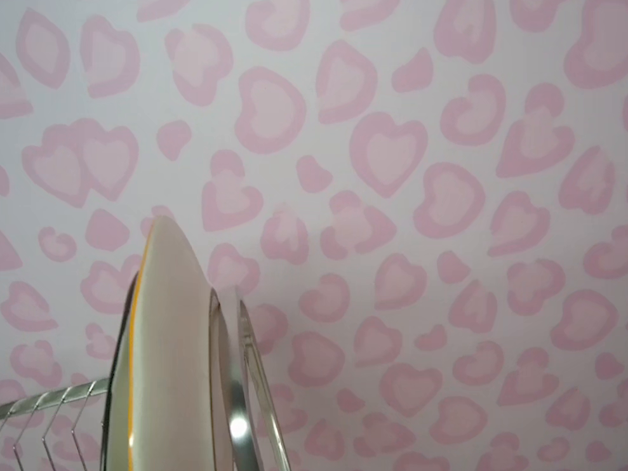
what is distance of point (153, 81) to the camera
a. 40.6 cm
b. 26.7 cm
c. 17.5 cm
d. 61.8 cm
a
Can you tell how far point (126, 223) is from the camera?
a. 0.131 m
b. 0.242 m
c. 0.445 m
c
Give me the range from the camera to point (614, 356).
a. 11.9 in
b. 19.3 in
b
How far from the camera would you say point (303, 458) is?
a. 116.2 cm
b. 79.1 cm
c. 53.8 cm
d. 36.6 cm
c
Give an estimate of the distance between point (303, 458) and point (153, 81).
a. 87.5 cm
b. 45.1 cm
b
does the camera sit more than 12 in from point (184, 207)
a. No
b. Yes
b
